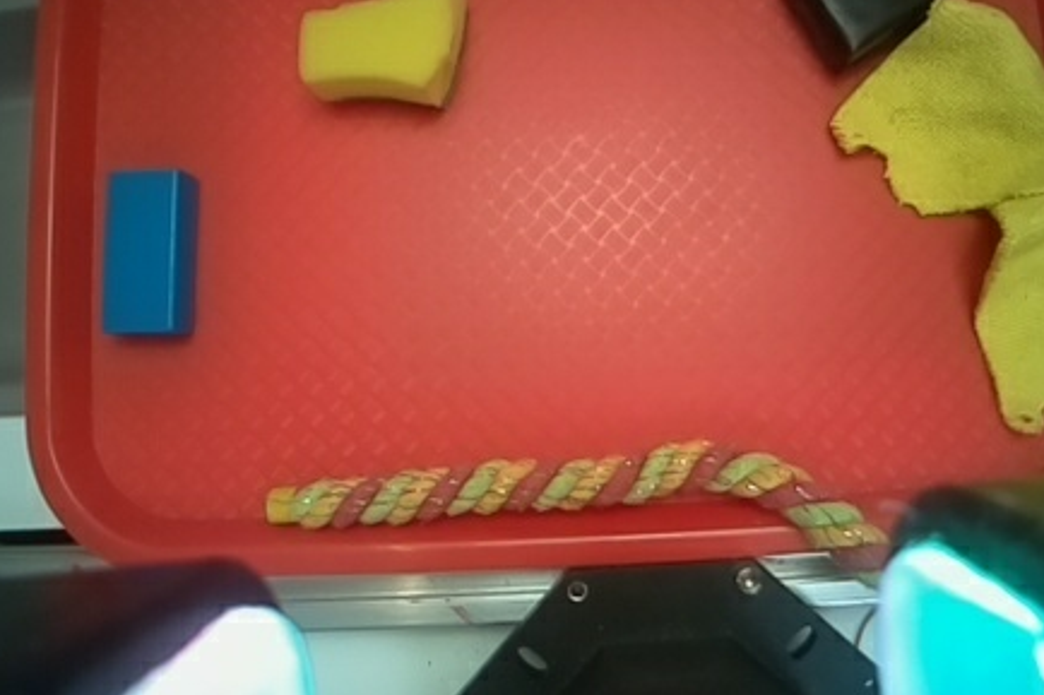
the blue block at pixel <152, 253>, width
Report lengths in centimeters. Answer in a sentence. Side to side, the width of the blue block at pixel <152, 253> is about 3.5 centimeters.
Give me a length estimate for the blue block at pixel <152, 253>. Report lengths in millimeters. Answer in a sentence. In the real world, the longest dimension of the blue block at pixel <152, 253> is about 64 millimeters.
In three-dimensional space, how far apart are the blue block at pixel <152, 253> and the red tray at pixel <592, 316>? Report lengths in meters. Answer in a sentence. The blue block at pixel <152, 253> and the red tray at pixel <592, 316> sit about 0.167 meters from each other.
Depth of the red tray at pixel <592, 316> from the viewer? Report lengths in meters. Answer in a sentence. The red tray at pixel <592, 316> lies at roughly 0.306 meters from the camera.
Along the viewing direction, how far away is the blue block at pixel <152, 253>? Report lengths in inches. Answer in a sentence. The estimated depth of the blue block at pixel <152, 253> from the camera is 11.5 inches.
